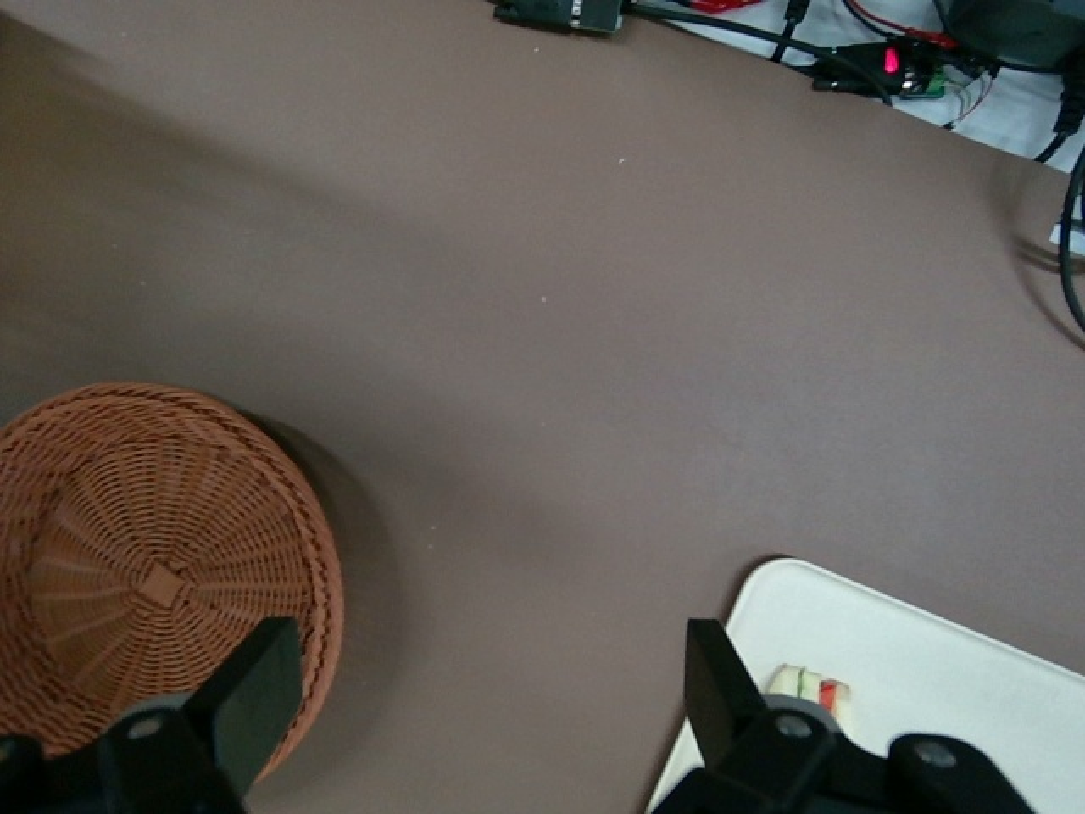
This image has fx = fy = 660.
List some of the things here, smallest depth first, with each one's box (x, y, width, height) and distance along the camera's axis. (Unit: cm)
1. white tray: [648, 560, 437, 254], 45.7 cm
2. brown wicker basket: [0, 383, 342, 390], 47.5 cm

